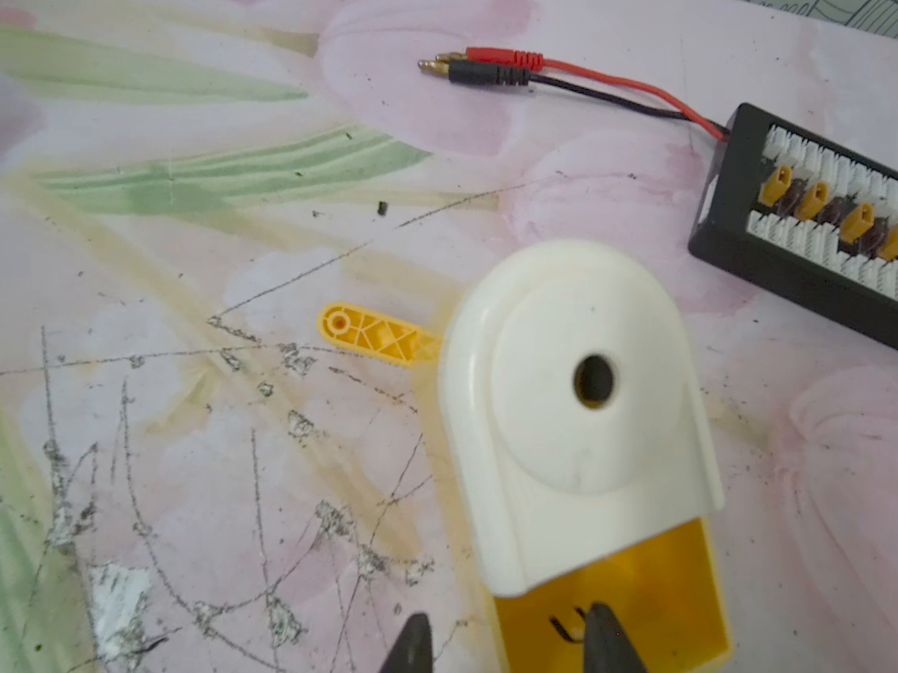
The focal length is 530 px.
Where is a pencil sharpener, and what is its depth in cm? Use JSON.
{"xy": [570, 381], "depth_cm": 8.6}
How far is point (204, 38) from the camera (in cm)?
21.5
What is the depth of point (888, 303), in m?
0.189
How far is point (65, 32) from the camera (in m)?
0.205
